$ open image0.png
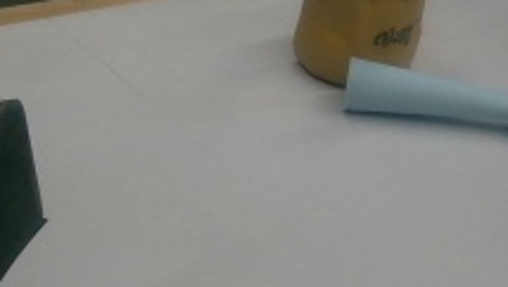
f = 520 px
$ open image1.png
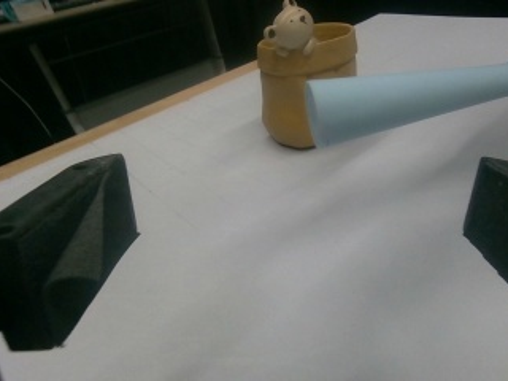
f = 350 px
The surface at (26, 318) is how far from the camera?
6.4 centimeters.
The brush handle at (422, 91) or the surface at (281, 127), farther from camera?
The surface at (281, 127).
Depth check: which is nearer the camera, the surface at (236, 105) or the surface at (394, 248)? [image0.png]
The surface at (394, 248).
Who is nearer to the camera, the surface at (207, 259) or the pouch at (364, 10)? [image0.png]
The surface at (207, 259).
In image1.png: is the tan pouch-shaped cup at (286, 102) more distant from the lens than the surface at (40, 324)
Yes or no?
Yes.
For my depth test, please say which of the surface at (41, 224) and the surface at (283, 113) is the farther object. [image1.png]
The surface at (283, 113).
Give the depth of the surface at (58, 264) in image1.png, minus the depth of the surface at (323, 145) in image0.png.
-30.7 centimeters.
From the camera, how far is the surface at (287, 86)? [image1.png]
38.5 centimeters.
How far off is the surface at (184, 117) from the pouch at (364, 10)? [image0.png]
16.8 centimeters.
